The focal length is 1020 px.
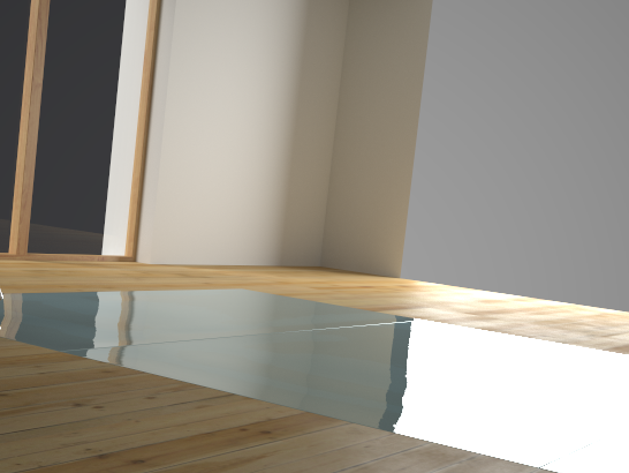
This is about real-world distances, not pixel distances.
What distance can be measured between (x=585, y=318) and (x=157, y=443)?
454cm

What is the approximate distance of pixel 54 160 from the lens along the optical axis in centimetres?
599

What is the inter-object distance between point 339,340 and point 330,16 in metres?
4.73

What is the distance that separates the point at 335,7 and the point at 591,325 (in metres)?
3.62

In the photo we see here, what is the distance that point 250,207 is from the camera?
7.46 meters

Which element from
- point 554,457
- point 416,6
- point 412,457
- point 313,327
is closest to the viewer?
point 412,457

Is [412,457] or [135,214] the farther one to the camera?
[135,214]

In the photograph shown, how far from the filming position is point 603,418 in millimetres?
2845

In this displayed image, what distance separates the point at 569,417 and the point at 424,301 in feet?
10.7

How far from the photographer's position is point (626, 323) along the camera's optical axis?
610cm

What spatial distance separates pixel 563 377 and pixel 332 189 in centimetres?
491

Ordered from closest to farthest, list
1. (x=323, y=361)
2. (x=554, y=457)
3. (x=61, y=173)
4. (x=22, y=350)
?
1. (x=554, y=457)
2. (x=22, y=350)
3. (x=323, y=361)
4. (x=61, y=173)

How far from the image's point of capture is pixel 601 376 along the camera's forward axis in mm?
3683

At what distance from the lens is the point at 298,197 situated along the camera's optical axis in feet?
26.2

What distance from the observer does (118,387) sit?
8.22ft

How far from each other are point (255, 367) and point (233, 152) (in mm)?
4310

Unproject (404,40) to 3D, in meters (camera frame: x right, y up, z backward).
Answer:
(0.70, 1.51, -8.02)

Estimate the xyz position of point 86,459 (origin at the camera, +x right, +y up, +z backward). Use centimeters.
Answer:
(-41, -40, -182)

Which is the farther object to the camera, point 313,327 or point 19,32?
point 19,32

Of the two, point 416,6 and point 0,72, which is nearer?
point 0,72

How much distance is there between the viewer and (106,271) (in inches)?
224

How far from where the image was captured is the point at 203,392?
2.56 m

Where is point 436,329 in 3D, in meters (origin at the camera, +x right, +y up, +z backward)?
(0.55, -0.42, -4.62)
